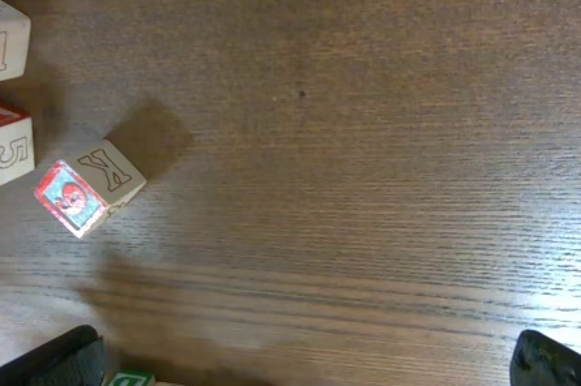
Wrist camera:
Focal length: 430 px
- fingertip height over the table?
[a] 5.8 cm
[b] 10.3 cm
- b
